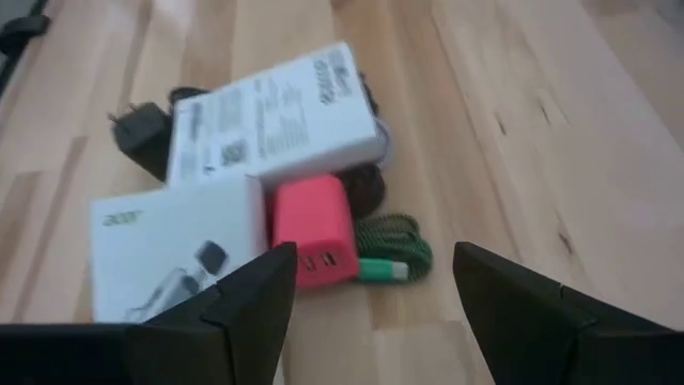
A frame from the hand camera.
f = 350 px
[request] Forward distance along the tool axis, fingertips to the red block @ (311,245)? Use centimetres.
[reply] 3.0 centimetres.
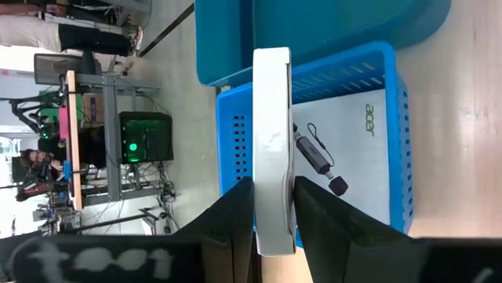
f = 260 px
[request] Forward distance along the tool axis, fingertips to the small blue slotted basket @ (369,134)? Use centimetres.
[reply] 5.2 centimetres.
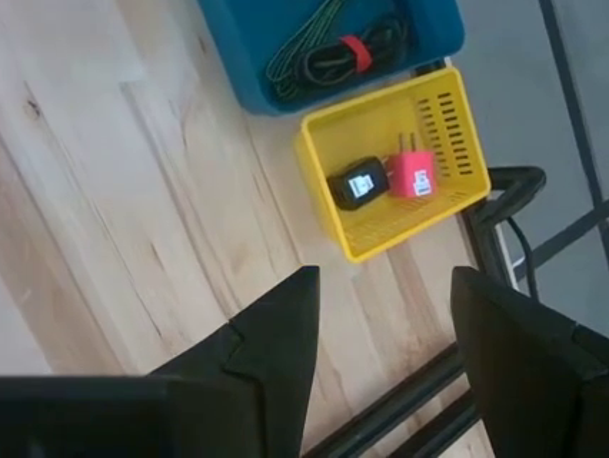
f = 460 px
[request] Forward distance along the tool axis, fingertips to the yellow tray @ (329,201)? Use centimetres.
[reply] 21.6 centimetres.
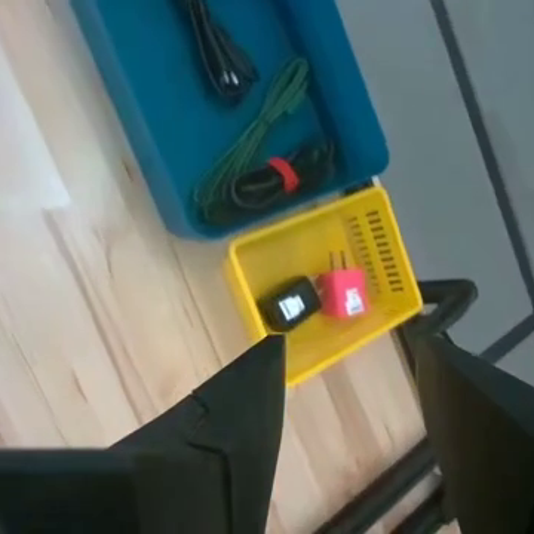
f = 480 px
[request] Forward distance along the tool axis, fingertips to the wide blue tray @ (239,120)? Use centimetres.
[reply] 32.7 centimetres.
